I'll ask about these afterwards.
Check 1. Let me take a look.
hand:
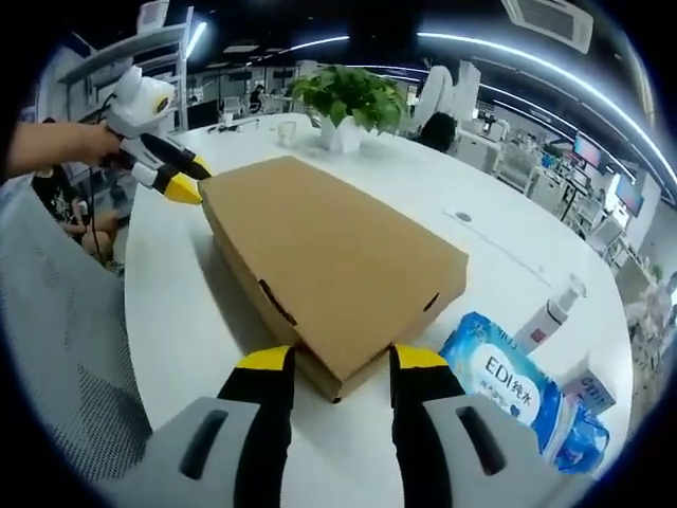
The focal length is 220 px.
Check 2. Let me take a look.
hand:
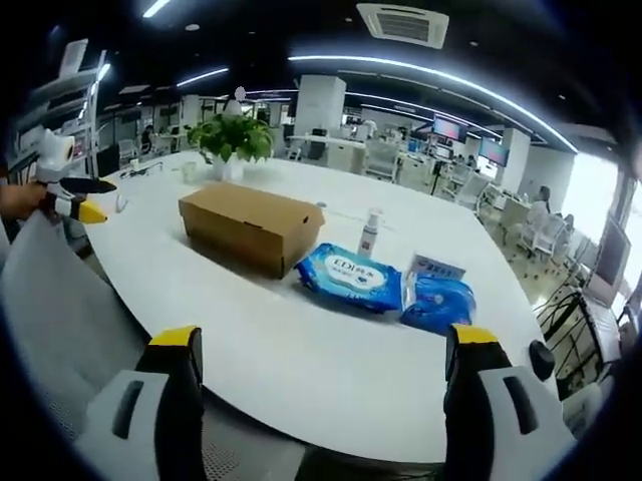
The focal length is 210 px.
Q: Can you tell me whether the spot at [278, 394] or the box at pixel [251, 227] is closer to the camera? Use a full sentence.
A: From the camera's viewpoint, the closer of the spot at [278, 394] and the box at pixel [251, 227] is the spot at [278, 394].
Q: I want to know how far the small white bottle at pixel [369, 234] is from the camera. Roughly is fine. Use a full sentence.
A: The small white bottle at pixel [369, 234] has a depth from the camera of 0.40 m.
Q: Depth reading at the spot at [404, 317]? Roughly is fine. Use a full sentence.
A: Seen from the camera, the spot at [404, 317] lies at a depth of 0.30 m.
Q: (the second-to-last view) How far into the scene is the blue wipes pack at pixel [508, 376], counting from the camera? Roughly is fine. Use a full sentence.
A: The depth of the blue wipes pack at pixel [508, 376] is 0.14 m.
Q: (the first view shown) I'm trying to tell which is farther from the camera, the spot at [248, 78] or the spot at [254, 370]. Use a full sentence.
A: Measured from the camera, the farther of the spot at [248, 78] and the spot at [254, 370] is the spot at [248, 78].
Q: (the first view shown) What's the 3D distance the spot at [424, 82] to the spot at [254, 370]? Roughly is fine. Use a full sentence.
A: The 3D distance between the spot at [424, 82] and the spot at [254, 370] comes to 6.39 m.
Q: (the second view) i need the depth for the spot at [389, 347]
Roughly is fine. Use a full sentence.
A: The distance from the camera to the spot at [389, 347] is 0.27 m.
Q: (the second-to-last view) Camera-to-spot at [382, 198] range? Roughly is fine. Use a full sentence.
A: From where the picture was taken, the spot at [382, 198] is about 0.45 m away.
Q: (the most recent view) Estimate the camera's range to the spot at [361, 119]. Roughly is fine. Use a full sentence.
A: The z-distance from the camera to the spot at [361, 119] is 5.39 m.
